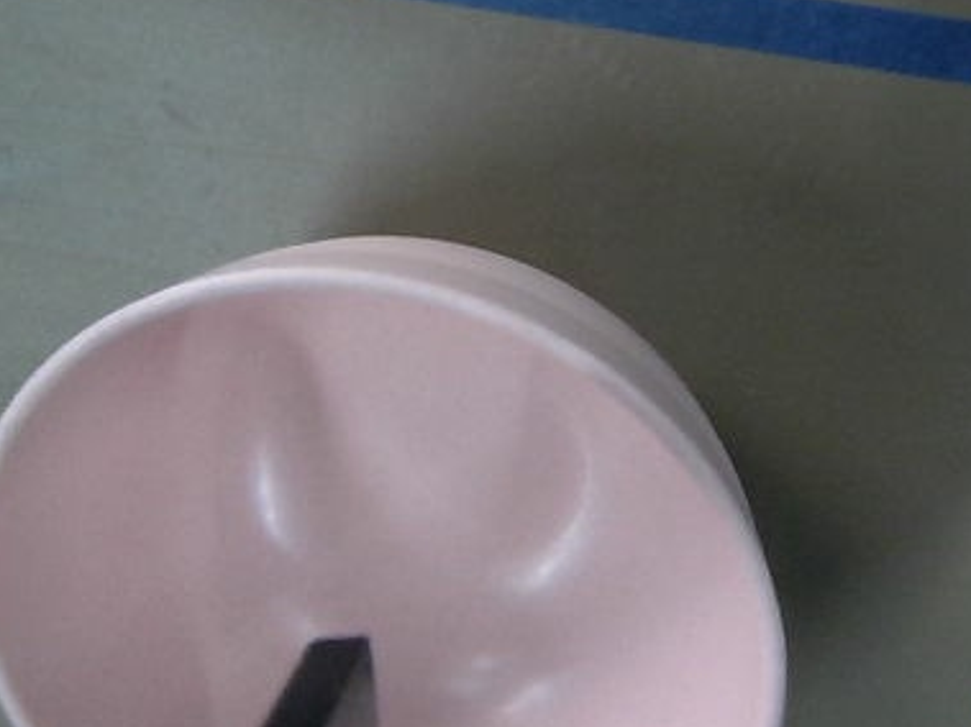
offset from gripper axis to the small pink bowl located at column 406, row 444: left by 5.5 centimetres; up by 1.4 centimetres
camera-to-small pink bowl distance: 21.4 centimetres
